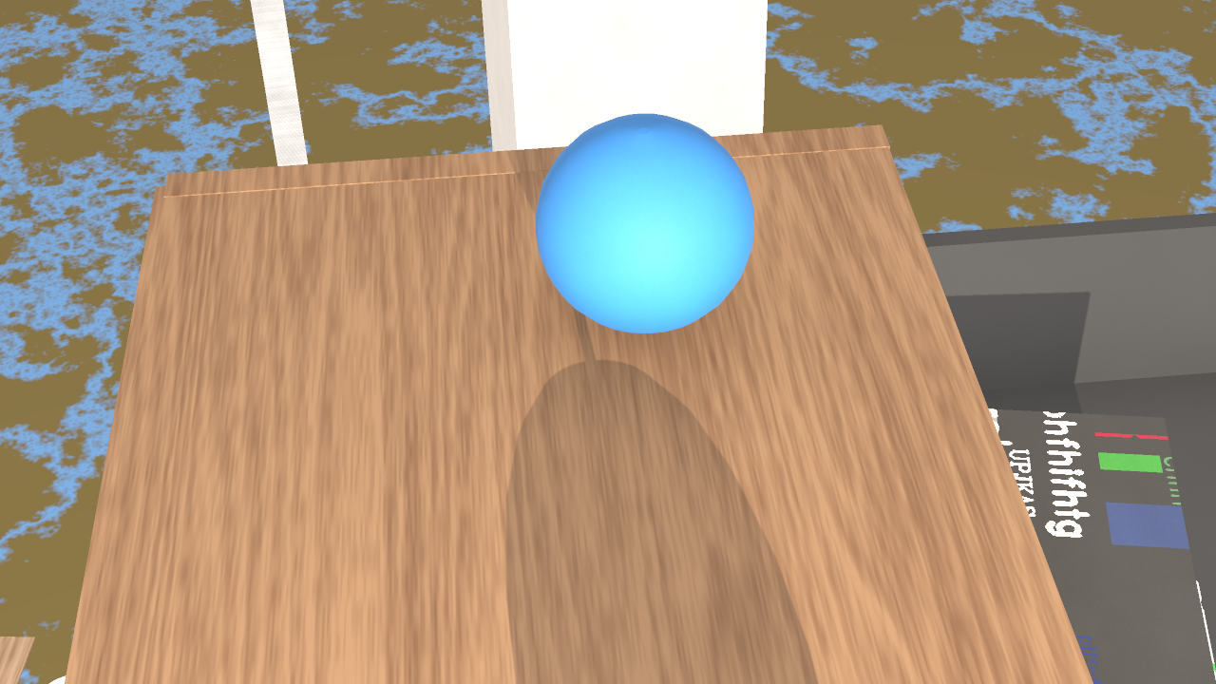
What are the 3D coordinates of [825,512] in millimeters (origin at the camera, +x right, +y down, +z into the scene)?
(60, 47, 502)

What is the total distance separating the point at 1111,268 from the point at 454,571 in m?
0.300

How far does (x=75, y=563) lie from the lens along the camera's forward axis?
199.4cm

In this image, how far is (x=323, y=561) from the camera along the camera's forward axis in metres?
0.492

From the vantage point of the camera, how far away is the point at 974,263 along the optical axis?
25.90 inches

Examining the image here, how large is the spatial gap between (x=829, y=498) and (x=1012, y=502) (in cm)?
5.0

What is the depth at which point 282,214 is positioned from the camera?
24.41 inches

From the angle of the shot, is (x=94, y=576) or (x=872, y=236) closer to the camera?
(x=94, y=576)

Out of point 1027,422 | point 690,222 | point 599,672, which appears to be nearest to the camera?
point 599,672

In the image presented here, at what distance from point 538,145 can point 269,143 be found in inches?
34.34

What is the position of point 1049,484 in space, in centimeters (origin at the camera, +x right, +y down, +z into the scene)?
(13.4, 4.3, 55.0)

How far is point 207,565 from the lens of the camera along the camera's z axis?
0.492 meters

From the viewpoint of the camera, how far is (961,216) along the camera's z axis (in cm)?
246.2

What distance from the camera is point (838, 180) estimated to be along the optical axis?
628mm

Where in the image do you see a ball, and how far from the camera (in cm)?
(644, 223), 52.0 cm

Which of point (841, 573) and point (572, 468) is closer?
point (841, 573)

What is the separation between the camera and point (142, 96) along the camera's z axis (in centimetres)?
275.3

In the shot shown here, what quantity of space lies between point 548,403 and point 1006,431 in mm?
145
